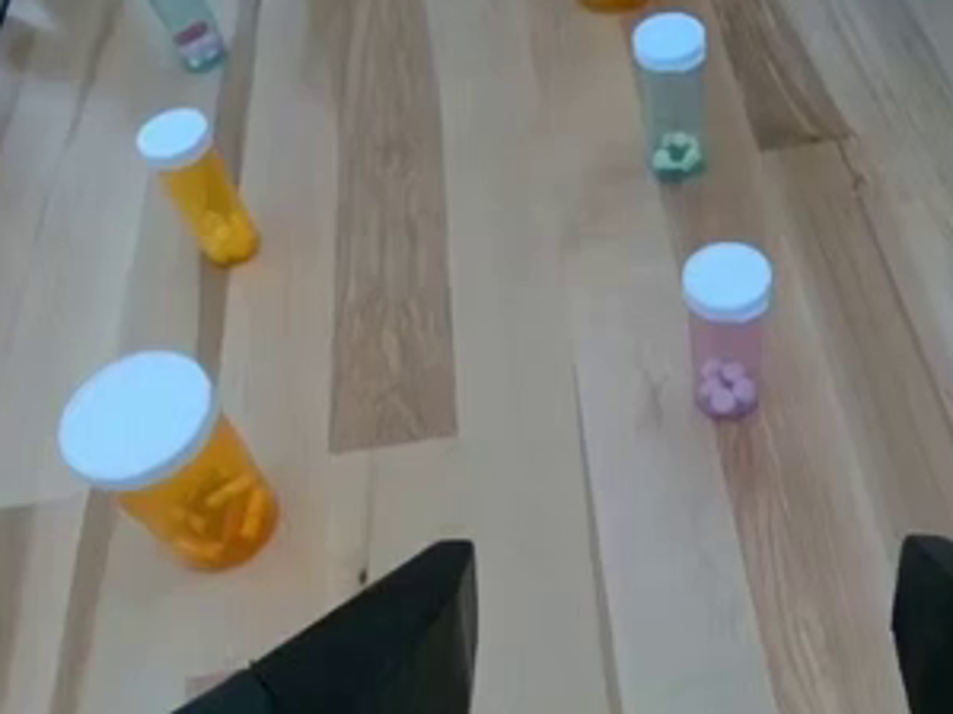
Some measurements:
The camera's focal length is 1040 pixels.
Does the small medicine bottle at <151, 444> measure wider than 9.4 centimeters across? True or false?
false
